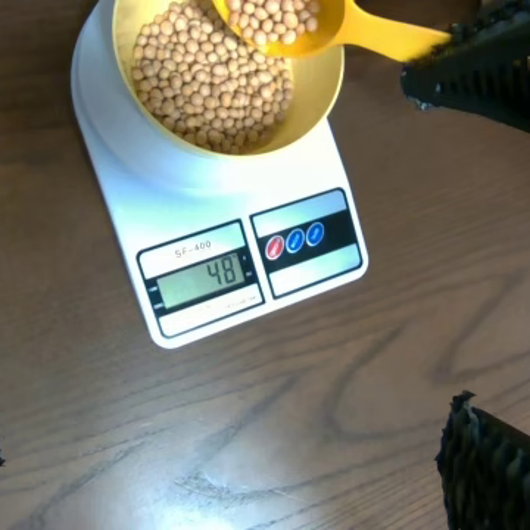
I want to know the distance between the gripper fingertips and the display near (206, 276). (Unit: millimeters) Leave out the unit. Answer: 198
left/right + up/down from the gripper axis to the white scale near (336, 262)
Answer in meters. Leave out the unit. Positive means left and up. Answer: [-0.075, -0.064]
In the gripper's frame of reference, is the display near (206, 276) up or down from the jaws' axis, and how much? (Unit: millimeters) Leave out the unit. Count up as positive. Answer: -62
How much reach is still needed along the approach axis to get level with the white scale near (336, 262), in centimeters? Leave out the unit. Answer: 21.1
